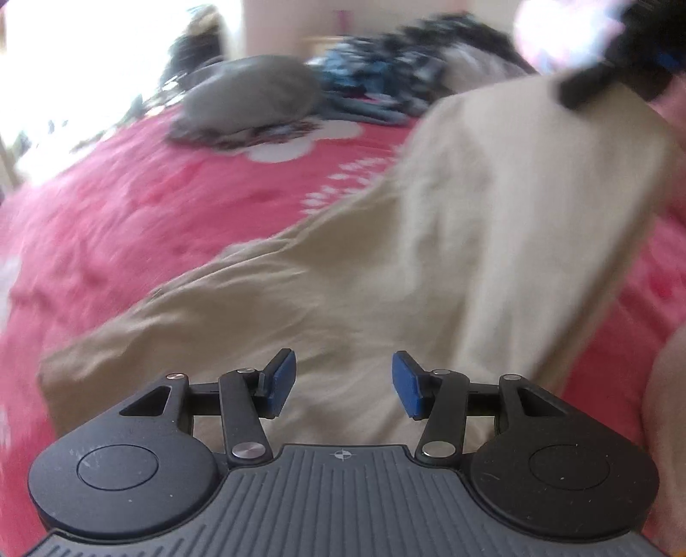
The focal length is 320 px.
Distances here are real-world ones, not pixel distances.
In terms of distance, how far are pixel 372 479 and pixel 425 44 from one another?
0.76 m

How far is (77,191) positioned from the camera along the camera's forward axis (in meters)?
0.40

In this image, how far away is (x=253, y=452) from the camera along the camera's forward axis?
58 mm

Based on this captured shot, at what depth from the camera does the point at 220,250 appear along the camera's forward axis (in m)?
0.27

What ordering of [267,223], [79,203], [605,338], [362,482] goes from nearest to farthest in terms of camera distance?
[362,482] → [605,338] → [267,223] → [79,203]

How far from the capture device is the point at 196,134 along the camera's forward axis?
18.17 inches

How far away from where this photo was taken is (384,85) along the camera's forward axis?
1.850ft

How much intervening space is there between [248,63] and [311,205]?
37.0 centimetres

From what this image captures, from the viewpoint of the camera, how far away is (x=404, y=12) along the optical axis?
1.30 metres

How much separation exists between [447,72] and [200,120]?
47.0 cm

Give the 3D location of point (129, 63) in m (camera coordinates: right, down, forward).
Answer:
(-1.613, -1.598, 1.551)

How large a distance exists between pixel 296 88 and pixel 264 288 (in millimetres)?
462

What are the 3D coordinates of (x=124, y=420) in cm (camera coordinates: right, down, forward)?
(-5.6, 3.6, 6.0)

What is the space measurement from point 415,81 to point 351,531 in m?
0.67

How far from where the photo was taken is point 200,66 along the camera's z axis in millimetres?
1629

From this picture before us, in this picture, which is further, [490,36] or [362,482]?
[490,36]

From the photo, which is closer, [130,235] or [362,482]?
[362,482]

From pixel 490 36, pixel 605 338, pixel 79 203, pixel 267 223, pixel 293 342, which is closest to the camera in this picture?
pixel 293 342

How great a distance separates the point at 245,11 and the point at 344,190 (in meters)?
1.71

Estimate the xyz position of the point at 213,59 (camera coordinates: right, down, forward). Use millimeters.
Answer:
(-873, -1435, 1612)

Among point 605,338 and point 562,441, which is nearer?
point 562,441

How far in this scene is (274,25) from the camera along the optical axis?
136.1cm

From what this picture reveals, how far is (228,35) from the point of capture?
143.4 centimetres
